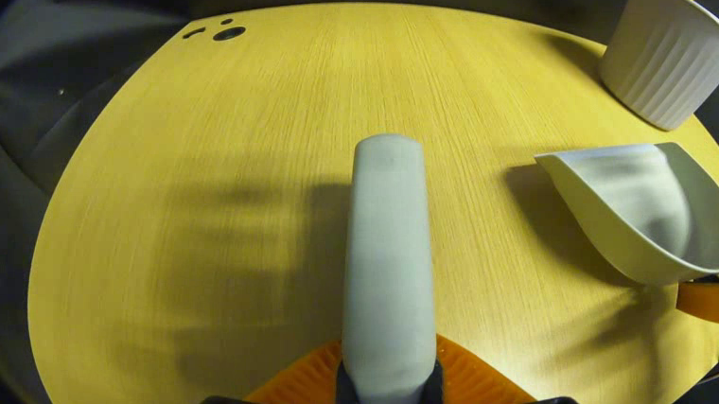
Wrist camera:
In this picture, how far from the camera is the broom located at (386, 253)? I need it in cm. A rough figure will do.
Answer: 12 cm
What's the depth to the surface at (145, 236)? I need it in cm. A rough figure will do.
Answer: 21 cm
Distance from camera to the surface at (197, 4): does it exceed 76 cm?
Answer: no
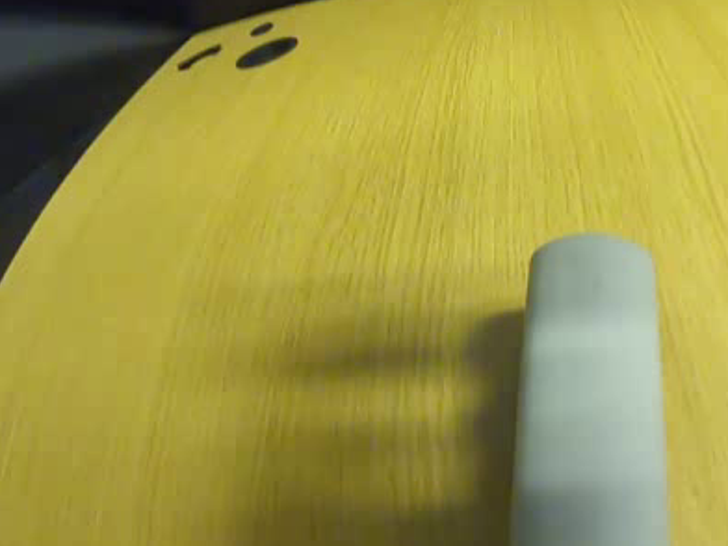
In this picture, how far from the camera is the broom located at (589, 459)? I need it in cm. A rough figure will do.
Answer: 11 cm
What's the depth to the desktop located at (296, 292)? I need it in cm. A rough figure will do.
Answer: 27 cm
Distance from camera to the surface at (632, 366): does it exceed 18 cm?
Answer: no
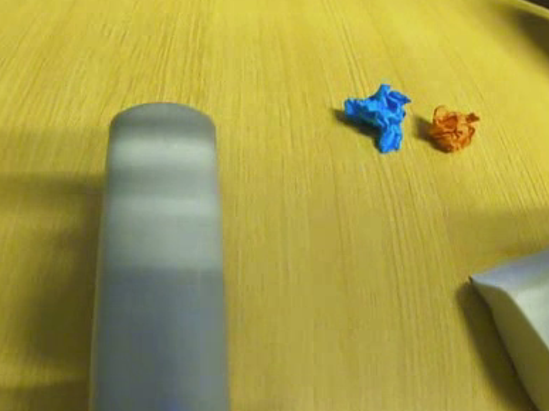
In this picture, how far from the camera is the surface at (75, 267)? I need it in cm. A rough figure will do.
Answer: 20 cm
What's the depth to the blue scrap located at (382, 115)? I need it in cm. A rough figure will do.
Answer: 28 cm
Distance from camera to the surface at (409, 309): does it exceed 9 cm?
Answer: yes
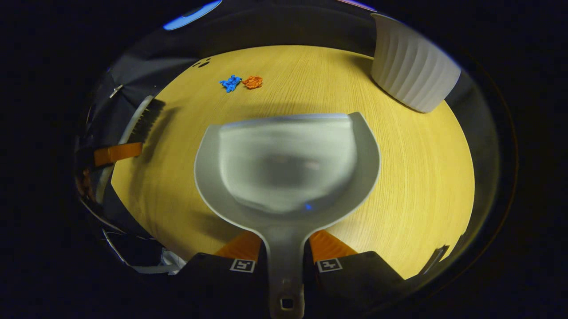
In this picture, how far from the camera is the dustpan located at (286, 172)? I need it in cm. A rough figure will do.
Answer: 16 cm
What's the depth to the scraps located at (230, 83)? I need it in cm. A rough figure will do.
Answer: 22 cm
Distance from camera to the surface at (315, 109): does it exceed 12 cm?
Answer: yes
